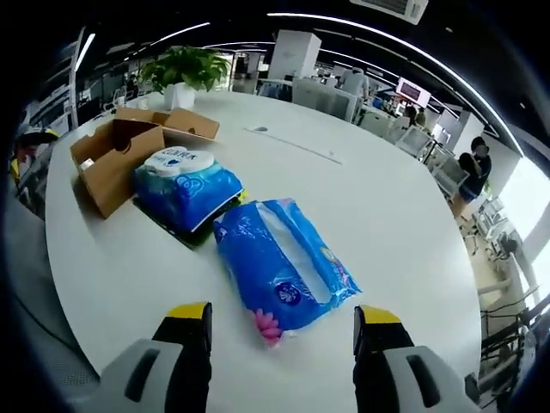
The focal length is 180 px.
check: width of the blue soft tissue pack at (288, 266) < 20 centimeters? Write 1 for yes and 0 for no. 1
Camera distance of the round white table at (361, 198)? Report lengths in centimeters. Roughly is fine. About 33 centimeters.
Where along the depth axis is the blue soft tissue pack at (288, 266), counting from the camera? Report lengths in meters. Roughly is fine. About 0.13 meters.
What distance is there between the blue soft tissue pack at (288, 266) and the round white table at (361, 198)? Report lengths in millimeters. About 256 millimeters.
